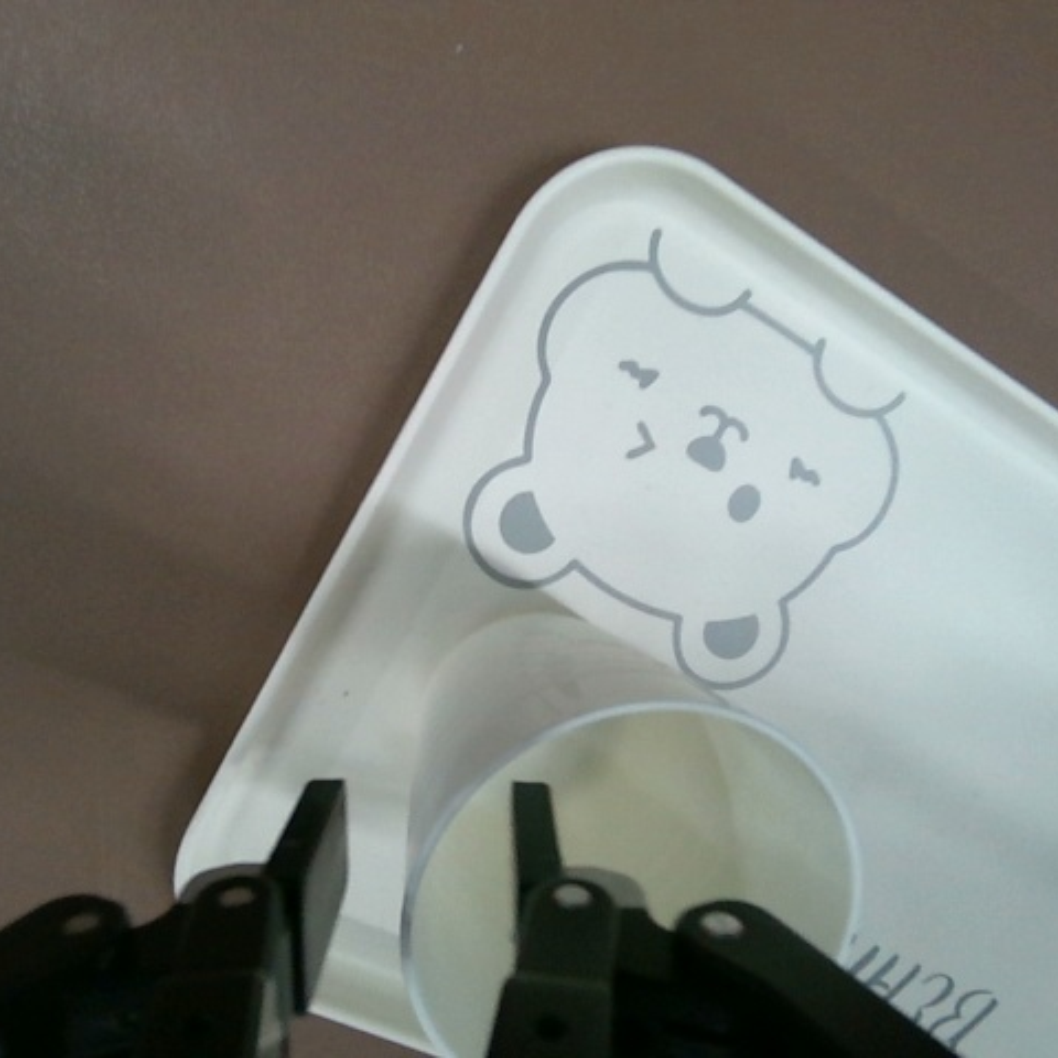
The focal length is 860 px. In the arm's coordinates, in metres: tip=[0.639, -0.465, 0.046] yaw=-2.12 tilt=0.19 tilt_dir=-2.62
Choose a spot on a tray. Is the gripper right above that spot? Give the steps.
Tray: pixel (688, 439)
Going straight down, the gripper lands at: (425, 861)
Error right in the picture ≈ 0.072 m
Error up in the picture ≈ 0.076 m
Picture right, in the arm's axes = (cos(yaw), sin(yaw)) = (cos(-2.12), sin(-2.12)) = (-0.522, -0.853)
Picture up, in the arm's axes = (-sin(yaw), cos(yaw)) = (0.853, -0.522)
Move = error right × picture right + error up × picture up = 0.072 × (-0.522, -0.853) + 0.076 × (0.853, -0.522) = (0.027, -0.101) m
New position = tip + move = (0.639, -0.465) + (0.027, -0.101) = (0.666, -0.566) m
Length of the move = √(0.027² + (-0.101)²) = 0.105 m
Lined up (within 0.02 m)? 0.105 ≥ 0.02, so no
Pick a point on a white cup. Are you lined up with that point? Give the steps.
White cup: pixel (688, 799)
Going straight down, the gripper lands at: (425, 861)
Error right in the picture ≈ 0.062 m
Error up in the picture ≈ -0.003 m
Picture right, in the arm's axes = (cos(yaw), sin(yaw)) = (cos(-2.12), sin(-2.12)) = (-0.522, -0.853)
Picture up, in the arm's axes = (-sin(yaw), cos(yaw)) = (0.853, -0.522)
Move = error right × picture right + error up × picture up = 0.062 × (-0.522, -0.853) + (-0.003) × (0.853, -0.522) = (-0.035, -0.051) m
New position = tip + move = (0.639, -0.465) + (-0.035, -0.051) = (0.604, -0.516) m
Length of the move = √((-0.035)² + (-0.051)²) = 0.062 m
Lined up (within 0.02 m)? 0.062 ≥ 0.02, so no
